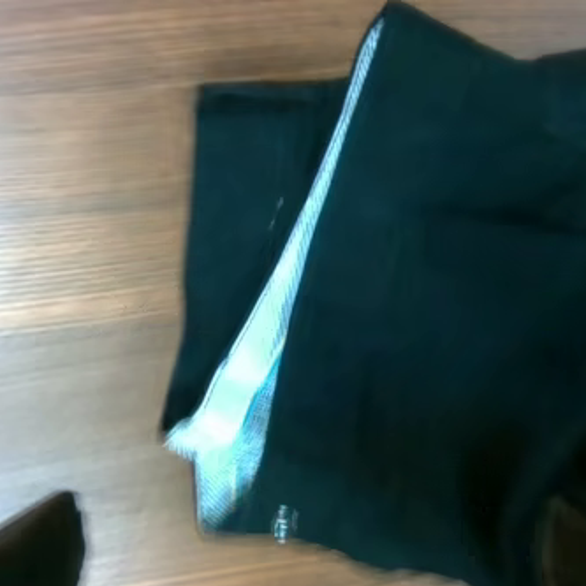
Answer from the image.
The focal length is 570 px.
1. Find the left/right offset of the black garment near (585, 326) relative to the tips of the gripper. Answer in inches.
5.9 inches right.
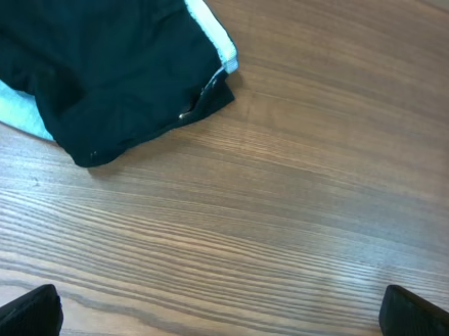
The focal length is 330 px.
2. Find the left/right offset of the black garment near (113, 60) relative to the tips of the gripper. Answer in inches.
5.2 inches left.
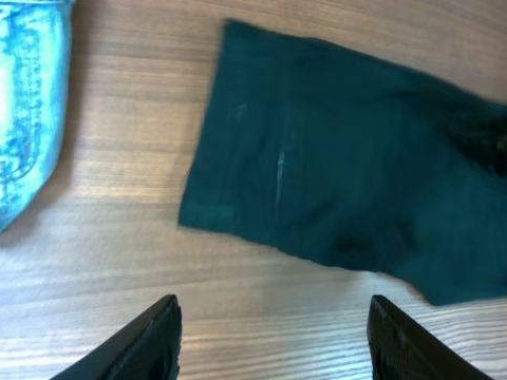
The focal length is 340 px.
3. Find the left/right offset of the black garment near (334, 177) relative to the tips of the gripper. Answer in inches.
2.7 inches right.
